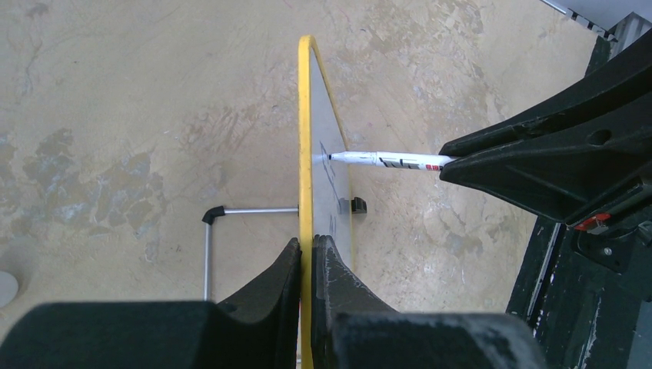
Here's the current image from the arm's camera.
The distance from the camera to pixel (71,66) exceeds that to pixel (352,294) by 0.28 m.
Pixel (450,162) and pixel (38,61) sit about 0.44 m from each other.
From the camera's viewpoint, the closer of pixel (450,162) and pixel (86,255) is pixel (450,162).
